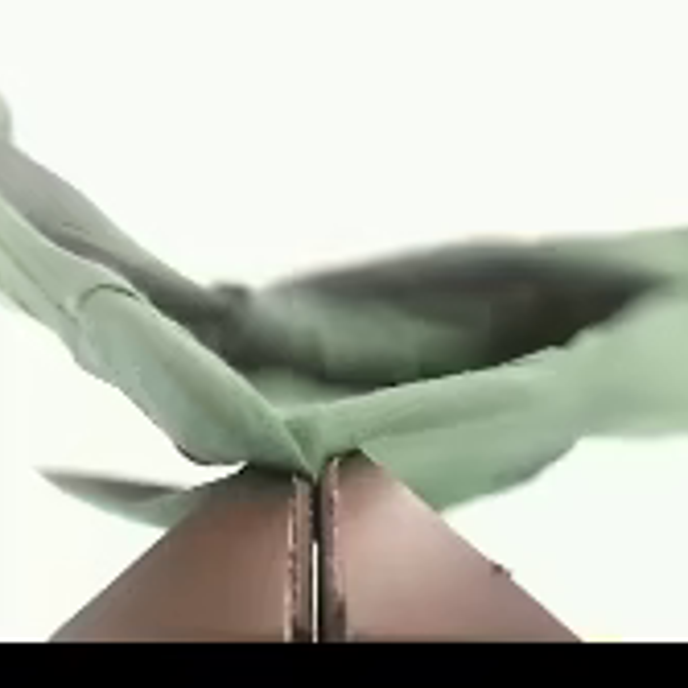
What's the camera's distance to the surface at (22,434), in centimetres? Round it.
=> 49 cm.
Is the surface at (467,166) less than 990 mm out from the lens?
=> Yep.
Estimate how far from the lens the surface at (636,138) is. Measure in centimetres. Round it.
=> 77 cm.
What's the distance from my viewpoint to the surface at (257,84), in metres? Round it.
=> 0.61 m.
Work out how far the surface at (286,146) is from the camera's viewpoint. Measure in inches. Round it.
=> 24 in.
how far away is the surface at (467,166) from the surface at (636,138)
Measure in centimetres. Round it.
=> 18 cm.
